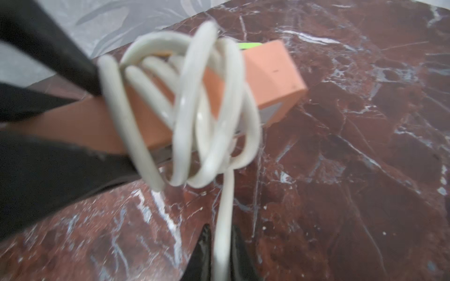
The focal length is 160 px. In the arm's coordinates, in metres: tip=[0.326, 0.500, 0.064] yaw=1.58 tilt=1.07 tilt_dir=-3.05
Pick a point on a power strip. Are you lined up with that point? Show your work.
Power strip: pixel (272, 73)
Going straight down, the gripper lands at: (220, 231)
Error right in the picture ≈ 0.035 m
Error up in the picture ≈ 0.063 m
Picture right, in the arm's axes = (cos(yaw), sin(yaw)) = (cos(1.58), sin(1.58)) = (-0.009, 1.000)
Picture up, in the arm's axes = (-sin(yaw), cos(yaw)) = (-1.000, -0.009)
Move = error right · picture right + error up · picture up = 0.035 · (-0.009, 1.000) + 0.063 · (-1.000, -0.009) = (-0.063, 0.034) m
New position = tip + move = (0.326, 0.500) + (-0.063, 0.034) = (0.263, 0.534) m
Distance to move = √((-0.063)² + 0.034²) = 0.072 m
Lined up (within 0.02 m)? 0.072 ≥ 0.02, so no
